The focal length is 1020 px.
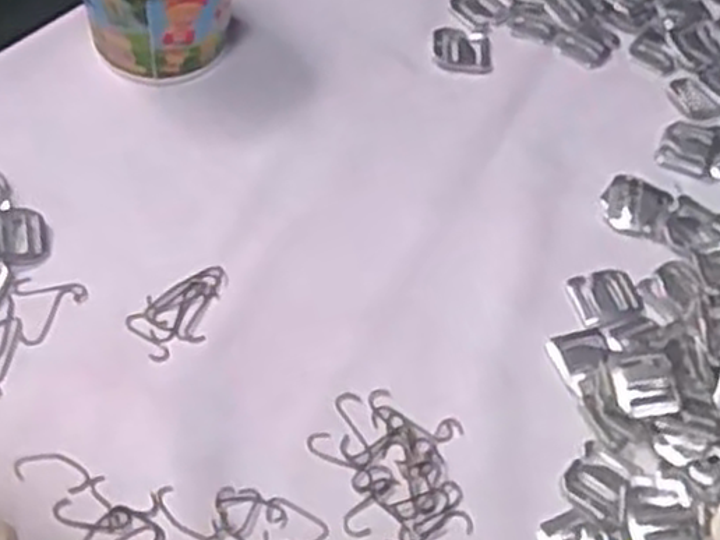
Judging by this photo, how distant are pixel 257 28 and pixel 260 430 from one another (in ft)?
0.866

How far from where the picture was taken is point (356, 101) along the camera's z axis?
58.6 cm

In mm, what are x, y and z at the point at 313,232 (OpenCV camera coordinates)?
(-25, -19, 536)

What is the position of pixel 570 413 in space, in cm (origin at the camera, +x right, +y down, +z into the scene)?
(10.0, 7.0, 49.4)

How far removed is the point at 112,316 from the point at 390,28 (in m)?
0.250

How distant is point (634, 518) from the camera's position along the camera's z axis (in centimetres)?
46.0

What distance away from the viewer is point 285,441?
1.547 ft

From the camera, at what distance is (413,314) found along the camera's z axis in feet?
1.689

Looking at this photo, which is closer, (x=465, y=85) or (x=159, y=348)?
(x=159, y=348)

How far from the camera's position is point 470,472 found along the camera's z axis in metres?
0.473

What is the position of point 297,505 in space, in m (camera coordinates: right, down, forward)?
(-0.028, 0.107, 0.454)

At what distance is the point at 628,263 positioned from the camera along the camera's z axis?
1.805 feet

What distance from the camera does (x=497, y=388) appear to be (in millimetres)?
500

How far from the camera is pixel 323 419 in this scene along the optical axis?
480 millimetres

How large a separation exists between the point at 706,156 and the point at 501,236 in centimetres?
13.6

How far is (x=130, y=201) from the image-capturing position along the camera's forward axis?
1.783ft

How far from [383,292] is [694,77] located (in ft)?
0.818

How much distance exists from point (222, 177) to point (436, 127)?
12.7 cm

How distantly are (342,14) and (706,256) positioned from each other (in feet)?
0.841

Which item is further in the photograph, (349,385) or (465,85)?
(465,85)
